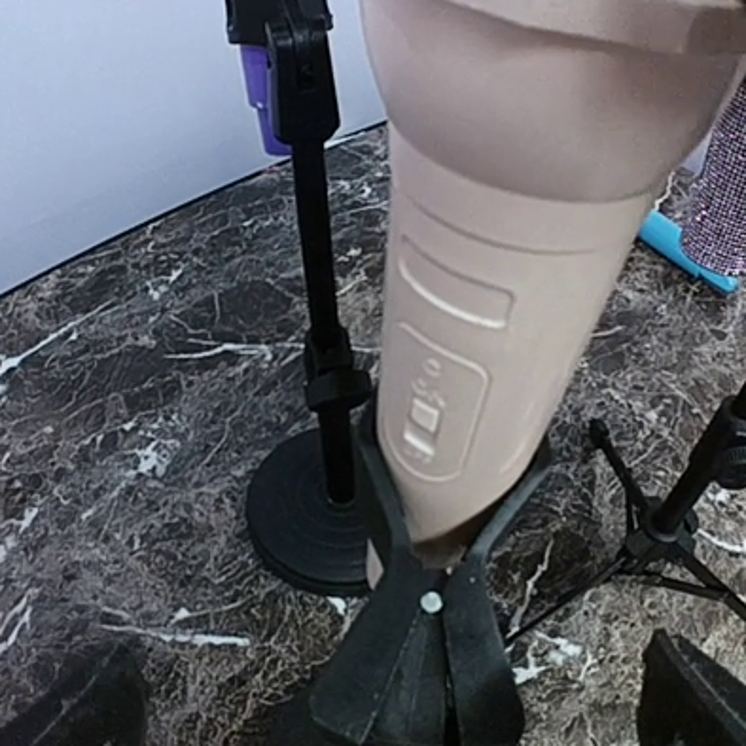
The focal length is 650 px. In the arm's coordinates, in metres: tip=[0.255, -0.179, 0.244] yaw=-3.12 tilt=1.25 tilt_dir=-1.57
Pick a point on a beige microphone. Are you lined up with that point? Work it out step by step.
Beige microphone: at (559, 36)
Going straight down, the gripper lands at: (389, 706)
Error right in the image ≈ 0.008 m
Error up in the image ≈ 0.019 m
Image right, in the arm's axes = (cos(yaw), sin(yaw)) = (cos(-3.12), sin(-3.12)) = (-1.000, -0.022)
Image up, in the arm's axes = (-sin(yaw), cos(yaw)) = (0.022, -1.000)
Move = error right × image right + error up × image up = 0.008 × (-1.000, -0.022) + 0.019 × (0.022, -1.000) = (-0.008, -0.019) m
New position = tip + move = (0.255, -0.179) + (-0.008, -0.019) = (0.247, -0.198) m
Distance to move = √((-0.008)² + (-0.019)²) = 0.021 m
Lined up (within 0.02 m)? 0.021 ≥ 0.02, so no
